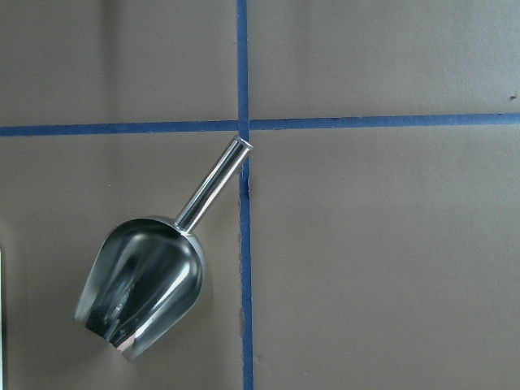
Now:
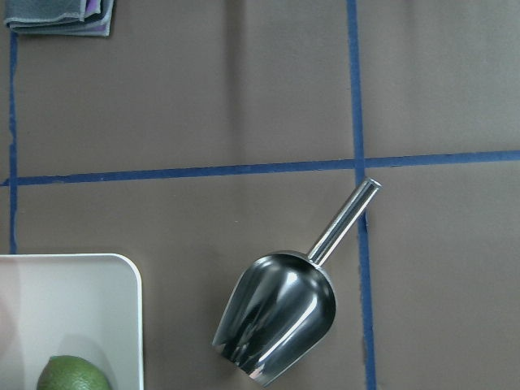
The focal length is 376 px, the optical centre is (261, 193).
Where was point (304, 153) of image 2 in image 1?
[184, 111]
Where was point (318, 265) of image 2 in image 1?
[185, 231]
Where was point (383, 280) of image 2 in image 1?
[264, 249]
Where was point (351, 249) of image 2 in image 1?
[231, 216]
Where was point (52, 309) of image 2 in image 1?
out of view
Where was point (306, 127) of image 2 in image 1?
[188, 83]
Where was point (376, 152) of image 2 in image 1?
[261, 113]
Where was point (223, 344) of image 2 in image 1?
[87, 317]
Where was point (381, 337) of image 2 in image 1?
[259, 308]
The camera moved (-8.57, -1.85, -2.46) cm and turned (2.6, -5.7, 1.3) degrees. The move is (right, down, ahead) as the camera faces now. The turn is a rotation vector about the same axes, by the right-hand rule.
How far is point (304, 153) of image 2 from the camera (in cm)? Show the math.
In image 1: (184, 111)
Lens distortion: small
Without the rotation = (184, 111) rotated by (-2.6, 5.7, -1.3) degrees = (221, 131)
Shift in x = 221 - 304 = -83 px
Pixels from centre = 221 - 261 = -40 px
Depth = (focal length * move right - pixels from centre * move ahead) / shift = (376 * (-8.57) - (-40) * (-2.46)) / (-83) = (-3222.32 - 98.4) / (-83) = -3320.72 / (-83) = 40.0 cm
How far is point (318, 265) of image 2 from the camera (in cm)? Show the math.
In image 1: (185, 231)
Lens distortion: small
Without the rotation = (185, 231) rotated by (-2.6, 5.7, -1.3) degrees = (224, 249)
Shift in x = 224 - 318 = -94 px
Pixels from centre = 224 - 261 = -37 px
Depth = (focal length * move right - pixels from centre * move ahead) / shift = (376 * (-8.57) - (-37) * (-2.46)) / (-94) = (-3222.32 - 91.02) / (-94) = -3313.34 / (-94) = 35.2 cm
